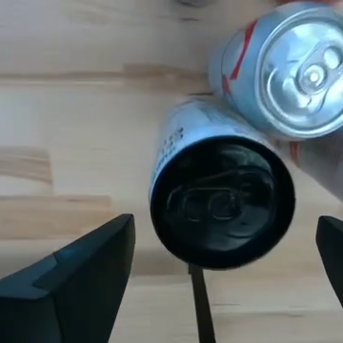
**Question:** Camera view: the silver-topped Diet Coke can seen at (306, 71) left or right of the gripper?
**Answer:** Right

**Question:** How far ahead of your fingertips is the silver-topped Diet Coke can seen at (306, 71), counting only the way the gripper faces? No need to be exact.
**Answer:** 4 centimeters

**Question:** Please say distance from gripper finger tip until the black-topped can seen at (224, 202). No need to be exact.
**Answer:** 1 centimeter

